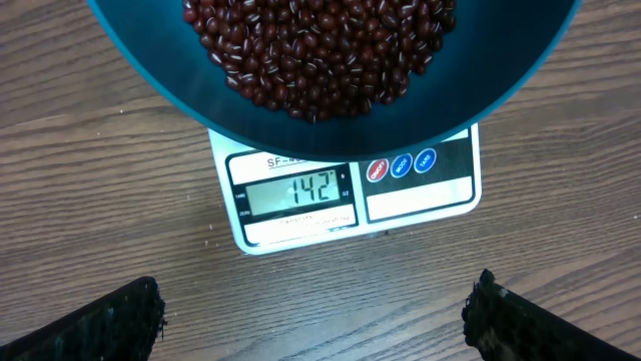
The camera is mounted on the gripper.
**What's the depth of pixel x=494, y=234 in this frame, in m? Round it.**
0.22

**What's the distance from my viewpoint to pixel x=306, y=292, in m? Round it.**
0.21

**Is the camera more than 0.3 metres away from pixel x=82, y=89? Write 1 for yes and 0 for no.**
0

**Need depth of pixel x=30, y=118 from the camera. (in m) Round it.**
0.19

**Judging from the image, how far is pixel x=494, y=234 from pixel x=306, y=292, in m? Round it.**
0.13

